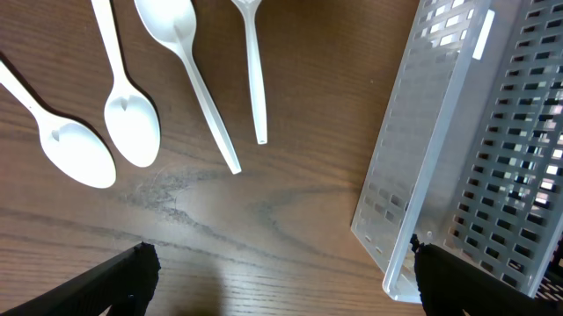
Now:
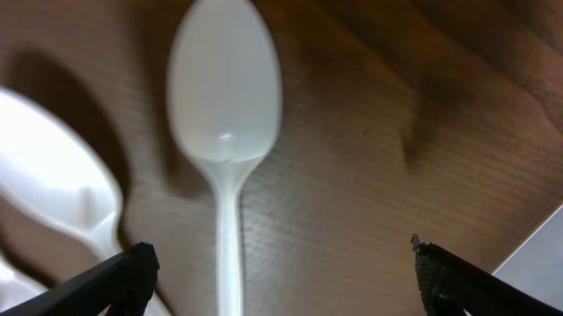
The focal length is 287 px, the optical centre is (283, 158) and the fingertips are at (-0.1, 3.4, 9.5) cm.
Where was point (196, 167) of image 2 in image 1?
[234, 5]
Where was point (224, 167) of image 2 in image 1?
[246, 5]
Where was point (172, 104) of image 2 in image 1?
out of view
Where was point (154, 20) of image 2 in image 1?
out of view
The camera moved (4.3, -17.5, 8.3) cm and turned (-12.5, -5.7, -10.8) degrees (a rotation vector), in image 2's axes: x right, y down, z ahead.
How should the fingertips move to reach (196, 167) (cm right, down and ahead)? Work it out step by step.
In image 1: (234, 5)
Lens distortion: small
Corrected for the turn = (234, 5) rotated by (12.5, 5.7, 10.8) degrees = (298, -91)
Parallax in y = -91 - 167 = -258 px
Pixels from centre = -91 - 158 = -249 px
Depth = (focal length * move down - pixels from centre * move ahead) / parallax = (287 * (-17.5) - (-249) * 8.3) / (-258) = (-5022.5 - (-2066.7)) / (-258) = -2955.8 / (-258) = 11.5 cm
Right of the camera = (x - centre x) * depth / focal length = (196 - 283) * 11.5 / 287 = -3.5 cm
Down from the camera = (y - centre y) * depth / focal length = (167 - 158) * 11.5 / 287 = 0.4 cm
Offset = (right, down, depth) - fingertips = (-3.5, 0.4, 11.5) - (-0.1, 3.4, 9.5) = (-3.4, -3.0, 2.0) cm
Would the fingertips close on that exact spot? no
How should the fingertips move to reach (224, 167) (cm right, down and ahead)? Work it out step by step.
In image 1: (246, 5)
Lens distortion: small
Corrected for the turn = (246, 5) rotated by (12.5, 5.7, 10.8) degrees = (311, -89)
Parallax in y = -89 - 167 = -256 px
Pixels from centre = -89 - 158 = -247 px
Depth = (focal length * move down - pixels from centre * move ahead) / parallax = (287 * (-17.5) - (-247) * 8.3) / (-256) = (-5022.5 - (-2050.1)) / (-256) = -2972.4 / (-256) = 11.6 cm
Right of the camera = (x - centre x) * depth / focal length = (224 - 283) * 11.6 / 287 = -2.4 cm
Down from the camera = (y - centre y) * depth / focal length = (167 - 158) * 11.6 / 287 = 0.4 cm
Offset = (right, down, depth) - fingertips = (-2.4, 0.4, 11.6) - (-0.1, 3.4, 9.5) = (-2.3, -3.0, 2.1) cm
Would the fingertips close on that exact spot? no
